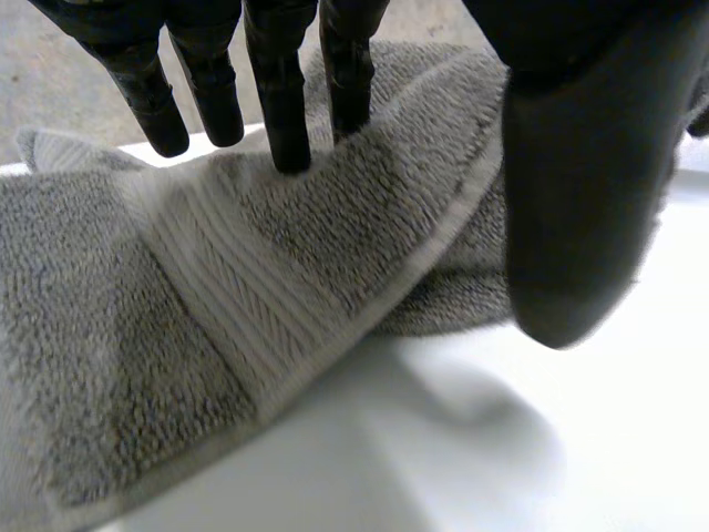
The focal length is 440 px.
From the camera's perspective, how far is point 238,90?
2.150 feet

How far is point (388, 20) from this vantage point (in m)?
0.71

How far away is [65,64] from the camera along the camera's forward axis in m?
0.56

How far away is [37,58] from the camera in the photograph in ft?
1.79

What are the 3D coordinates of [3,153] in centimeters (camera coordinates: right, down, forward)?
(-46.4, -15.3, 56.8)

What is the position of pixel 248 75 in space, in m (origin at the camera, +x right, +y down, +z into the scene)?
(-0.161, -0.292, 0.652)

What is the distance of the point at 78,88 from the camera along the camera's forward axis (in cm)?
57.4

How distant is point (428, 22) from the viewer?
73.9 cm

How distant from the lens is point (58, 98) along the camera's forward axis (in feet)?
1.87

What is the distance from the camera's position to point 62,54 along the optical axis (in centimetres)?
55.3

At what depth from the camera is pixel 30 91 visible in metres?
0.56

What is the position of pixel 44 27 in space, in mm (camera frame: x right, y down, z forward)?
(-386, -302, 537)
